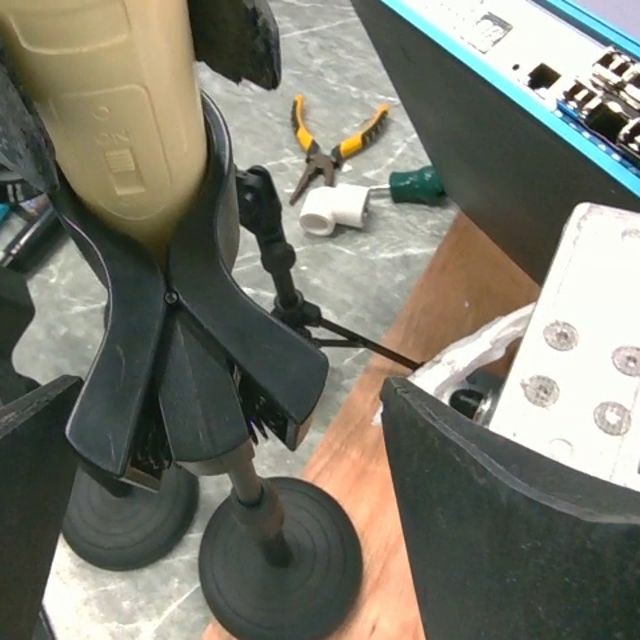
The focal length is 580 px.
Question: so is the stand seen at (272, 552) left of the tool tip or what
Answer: nope

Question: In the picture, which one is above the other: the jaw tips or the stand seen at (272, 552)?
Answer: the jaw tips

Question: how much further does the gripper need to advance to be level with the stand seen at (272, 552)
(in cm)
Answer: 4.1 cm

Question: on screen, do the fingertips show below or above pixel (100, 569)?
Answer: above

